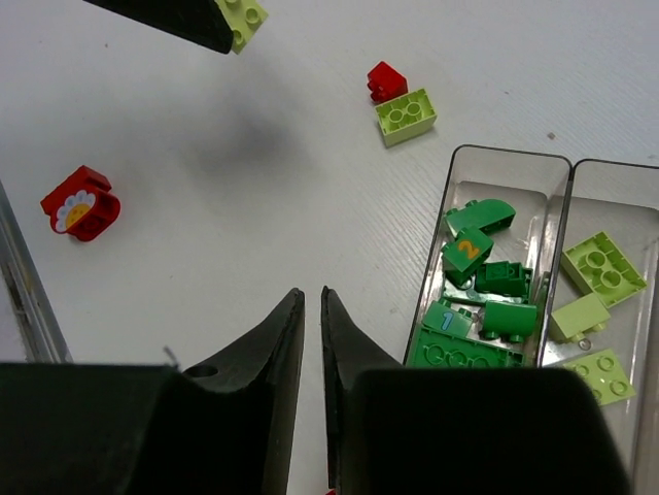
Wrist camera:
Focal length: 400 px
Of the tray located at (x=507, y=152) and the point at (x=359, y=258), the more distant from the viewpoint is the point at (x=359, y=258).
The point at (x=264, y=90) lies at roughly 425 mm from the camera.
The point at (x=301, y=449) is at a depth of 325 mm.
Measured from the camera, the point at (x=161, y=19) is 222 mm away.
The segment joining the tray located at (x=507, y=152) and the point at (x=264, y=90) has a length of 263 mm.
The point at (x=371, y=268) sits 347 mm from the camera.
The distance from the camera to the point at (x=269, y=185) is 394 mm.
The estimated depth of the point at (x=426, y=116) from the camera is 354 mm.
